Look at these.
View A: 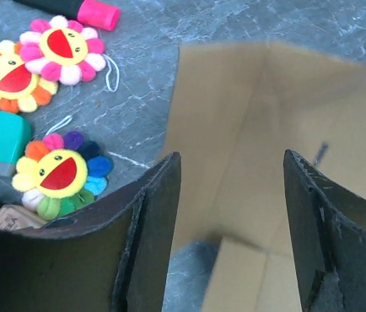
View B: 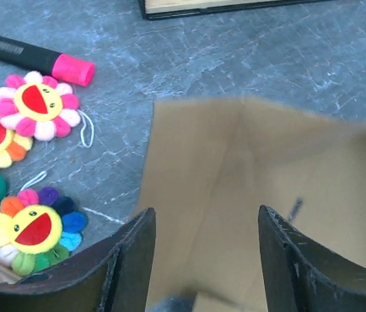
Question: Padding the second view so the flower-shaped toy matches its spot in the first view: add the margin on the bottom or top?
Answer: bottom

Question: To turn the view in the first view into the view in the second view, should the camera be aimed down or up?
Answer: up

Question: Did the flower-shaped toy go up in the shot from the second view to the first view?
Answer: yes

